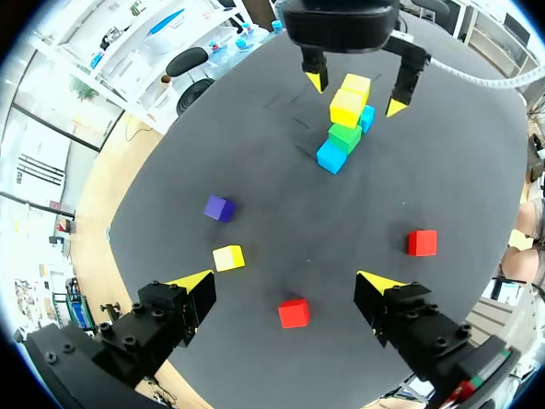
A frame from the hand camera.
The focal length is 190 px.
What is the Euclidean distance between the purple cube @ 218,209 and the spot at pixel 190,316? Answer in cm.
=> approximately 20.2 centimetres
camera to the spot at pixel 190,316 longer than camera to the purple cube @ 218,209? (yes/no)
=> no
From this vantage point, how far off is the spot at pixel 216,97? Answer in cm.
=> approximately 36.3 centimetres
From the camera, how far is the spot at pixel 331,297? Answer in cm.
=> approximately 22.3 centimetres
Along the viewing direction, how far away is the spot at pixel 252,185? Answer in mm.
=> approximately 291 millimetres
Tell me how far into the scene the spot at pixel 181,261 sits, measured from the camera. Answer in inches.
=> approximately 12.1 inches
